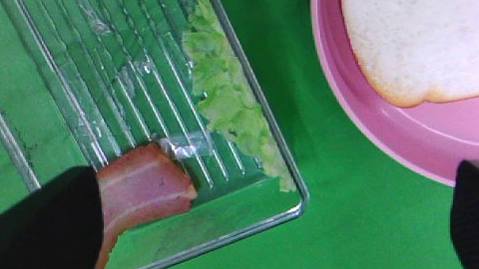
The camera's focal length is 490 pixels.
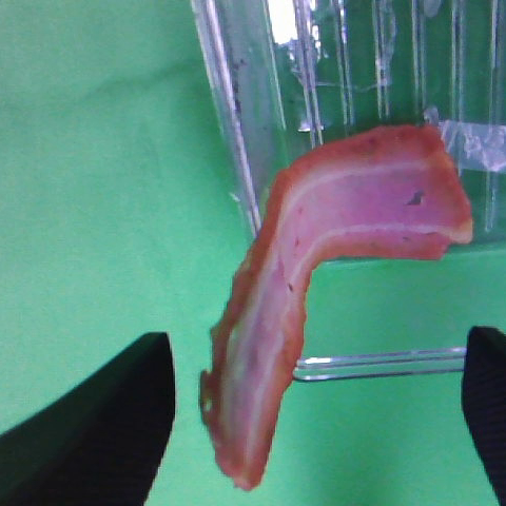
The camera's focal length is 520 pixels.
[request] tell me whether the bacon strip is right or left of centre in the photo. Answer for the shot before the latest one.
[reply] left
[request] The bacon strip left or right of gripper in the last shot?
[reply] right
